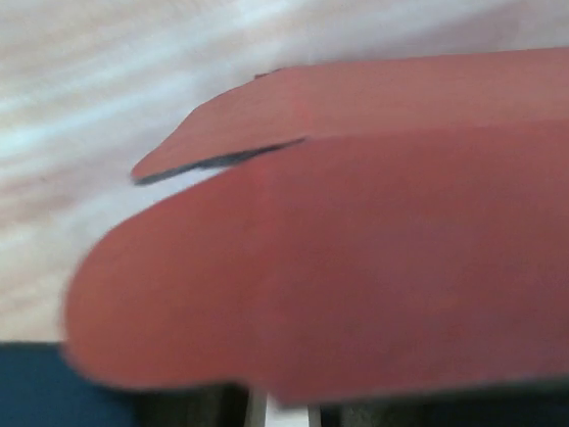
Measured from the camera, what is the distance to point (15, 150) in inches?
5.59

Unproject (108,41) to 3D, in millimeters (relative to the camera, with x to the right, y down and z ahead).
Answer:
(-53, -52, 134)

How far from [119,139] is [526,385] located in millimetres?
135

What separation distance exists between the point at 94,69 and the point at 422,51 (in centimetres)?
10.2

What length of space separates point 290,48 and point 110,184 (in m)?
0.073

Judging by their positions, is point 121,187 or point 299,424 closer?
point 121,187

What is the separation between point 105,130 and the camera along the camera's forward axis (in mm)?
141

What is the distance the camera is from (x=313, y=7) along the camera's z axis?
132mm

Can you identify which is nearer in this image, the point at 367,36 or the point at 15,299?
the point at 367,36

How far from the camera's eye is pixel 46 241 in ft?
0.494

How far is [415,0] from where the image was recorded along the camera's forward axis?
0.433ft

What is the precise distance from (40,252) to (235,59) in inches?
3.66

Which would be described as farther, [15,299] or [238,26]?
[15,299]

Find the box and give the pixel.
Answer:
[464, 249]

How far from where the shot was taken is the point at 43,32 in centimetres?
13.3

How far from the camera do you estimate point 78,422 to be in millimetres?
31

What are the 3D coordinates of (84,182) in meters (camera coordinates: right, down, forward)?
(-0.066, -0.010, 0.145)

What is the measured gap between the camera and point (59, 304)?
15.7 centimetres
